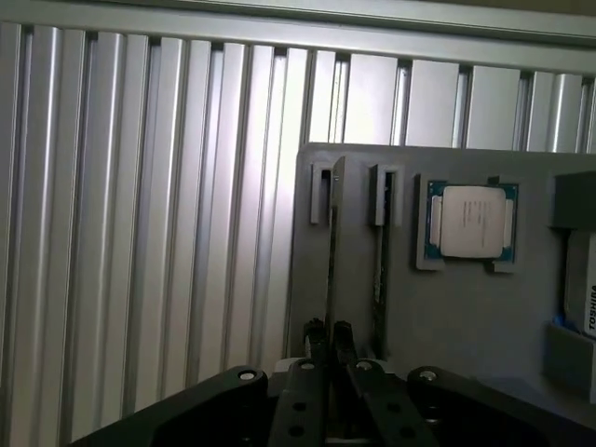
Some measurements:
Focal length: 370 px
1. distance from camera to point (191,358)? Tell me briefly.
In this image, the depth of point (191,358) is roughly 23.6 cm.
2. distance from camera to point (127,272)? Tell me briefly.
In this image, the depth of point (127,272) is roughly 23.3 cm.
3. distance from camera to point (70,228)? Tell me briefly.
In this image, the depth of point (70,228) is roughly 23.3 cm.
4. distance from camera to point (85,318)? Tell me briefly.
In this image, the depth of point (85,318) is roughly 23.4 cm.
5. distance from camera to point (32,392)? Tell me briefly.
In this image, the depth of point (32,392) is roughly 23.4 cm.
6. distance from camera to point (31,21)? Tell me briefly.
In this image, the depth of point (31,21) is roughly 23.0 cm.
